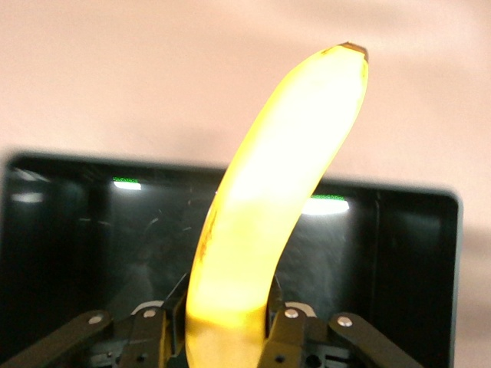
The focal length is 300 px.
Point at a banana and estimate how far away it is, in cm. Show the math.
Position in the image: (301, 128)
Edges: (220, 185), (299, 216)
Apparent span = √((299 - 220)² + (216 - 185)²) = 85 px
True span ≈ 3.1 cm
Depth = focal length × true span / apparent span = 300 × 3.1 / 85 = 10.9 cm
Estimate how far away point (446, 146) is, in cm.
30.9
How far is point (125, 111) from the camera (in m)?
0.289
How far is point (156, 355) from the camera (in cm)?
8.6
